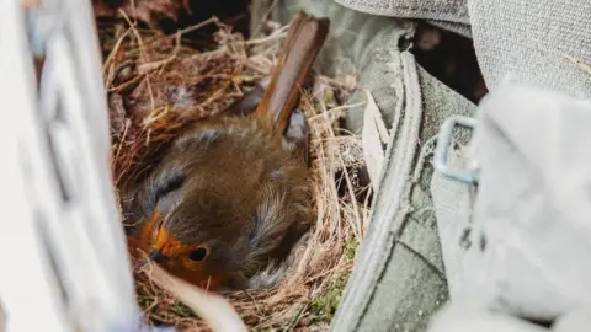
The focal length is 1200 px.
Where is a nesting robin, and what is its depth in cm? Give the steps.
Position in the image: (237, 182)
Opposite edges: (180, 276), (328, 20)
Apparent span = sqrt((328 - 180)^2 + (276 - 20)^2) = 296 px
True span: about 12.0 cm
Distance = focal length * true span / apparent span = 1200 * 12.0 / 296 = 48.6 cm
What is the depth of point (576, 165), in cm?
35.2
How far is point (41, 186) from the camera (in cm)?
34.0
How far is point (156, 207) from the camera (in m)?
0.481
